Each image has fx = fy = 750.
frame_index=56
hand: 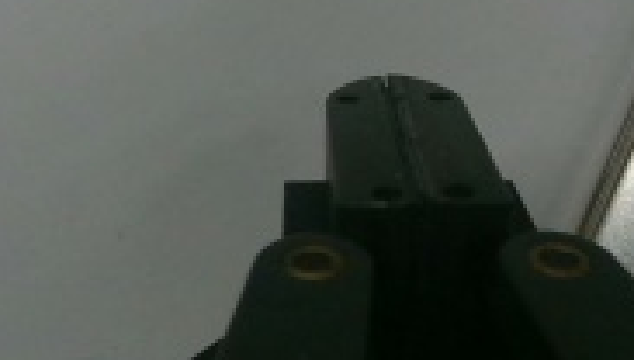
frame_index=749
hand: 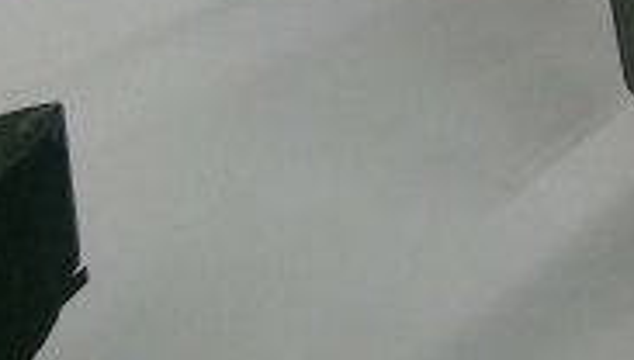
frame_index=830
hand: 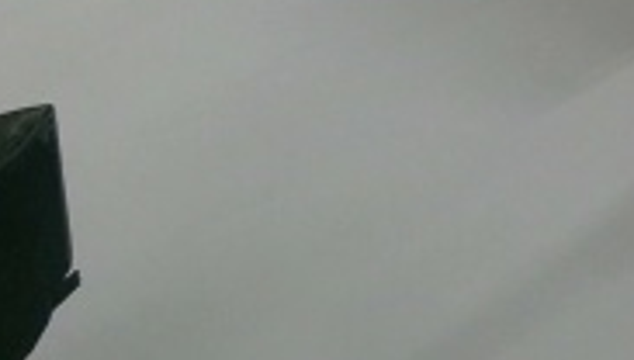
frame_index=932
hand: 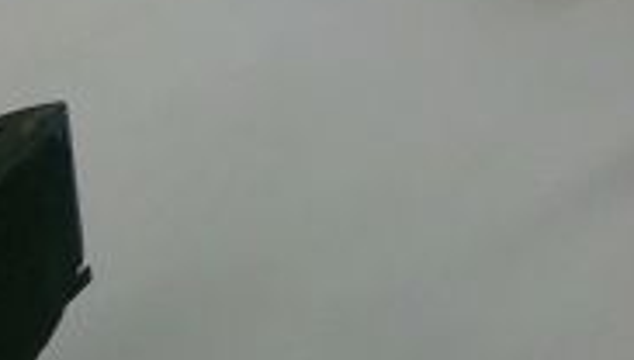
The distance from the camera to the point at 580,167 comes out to 270 mm.
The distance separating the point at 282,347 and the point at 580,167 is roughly 126 mm.
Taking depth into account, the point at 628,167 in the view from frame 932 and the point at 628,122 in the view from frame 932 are 25 mm apart.
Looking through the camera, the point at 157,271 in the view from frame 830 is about 242 mm away.
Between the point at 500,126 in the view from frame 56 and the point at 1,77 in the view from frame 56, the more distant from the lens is the point at 1,77 in the view from frame 56.
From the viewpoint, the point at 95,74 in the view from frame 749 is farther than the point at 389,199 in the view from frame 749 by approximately 50 mm.
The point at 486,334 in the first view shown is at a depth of 77 mm.
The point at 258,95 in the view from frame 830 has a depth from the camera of 299 mm.
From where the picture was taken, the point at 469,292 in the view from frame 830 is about 236 mm away.
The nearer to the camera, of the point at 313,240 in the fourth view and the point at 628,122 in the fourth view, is the point at 313,240 in the fourth view.
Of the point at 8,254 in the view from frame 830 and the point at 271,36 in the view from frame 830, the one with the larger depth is the point at 271,36 in the view from frame 830.
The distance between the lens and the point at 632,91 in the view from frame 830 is 299 mm.
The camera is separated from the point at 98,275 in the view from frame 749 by 247 mm.
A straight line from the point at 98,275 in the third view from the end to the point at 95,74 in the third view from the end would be 106 mm long.
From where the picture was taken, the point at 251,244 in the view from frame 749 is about 255 mm away.
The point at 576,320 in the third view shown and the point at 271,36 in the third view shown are 173 mm apart.
